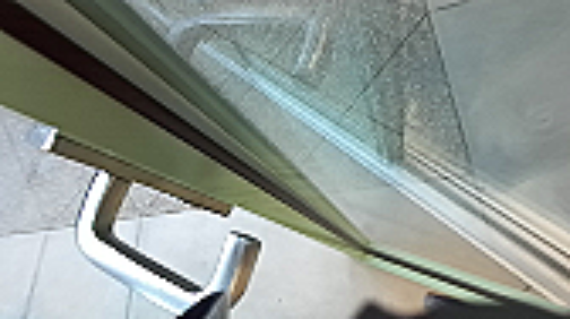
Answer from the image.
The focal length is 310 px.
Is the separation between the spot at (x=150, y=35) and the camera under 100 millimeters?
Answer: No.
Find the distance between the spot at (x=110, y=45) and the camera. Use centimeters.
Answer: 11.5 centimeters.
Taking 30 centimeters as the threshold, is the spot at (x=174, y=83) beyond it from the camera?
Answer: No.
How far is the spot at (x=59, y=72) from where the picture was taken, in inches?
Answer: 4.1 inches.
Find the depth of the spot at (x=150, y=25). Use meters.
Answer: 0.131 meters.
